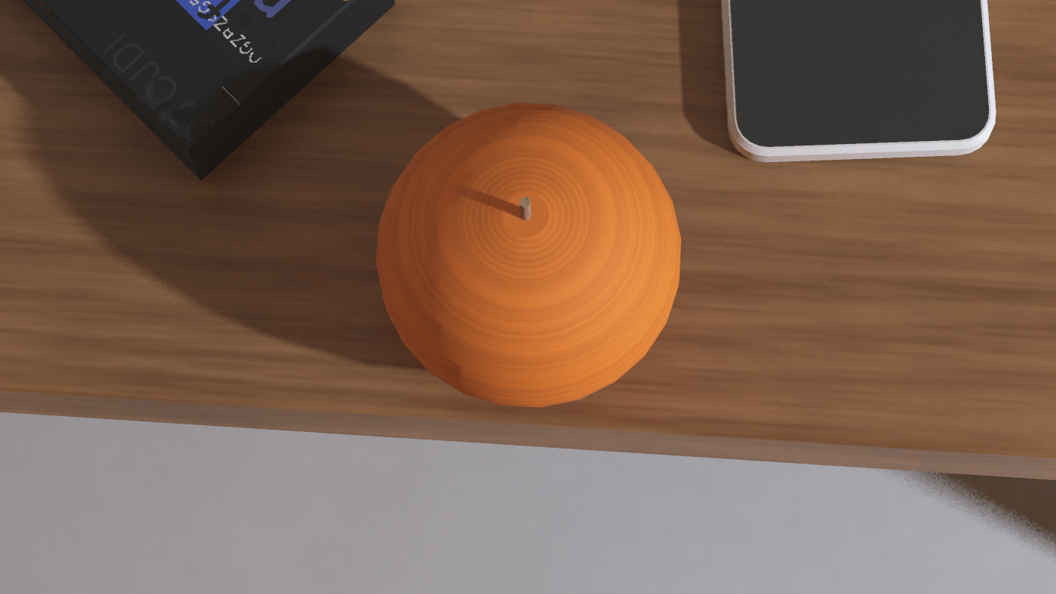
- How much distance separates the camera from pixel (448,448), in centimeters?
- ~143.1 centimetres
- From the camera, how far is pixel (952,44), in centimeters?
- ~73.0 centimetres
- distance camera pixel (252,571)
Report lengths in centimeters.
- ~141.7 centimetres
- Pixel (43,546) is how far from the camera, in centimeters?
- ~142.2 centimetres
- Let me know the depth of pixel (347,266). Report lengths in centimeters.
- ~72.6 centimetres
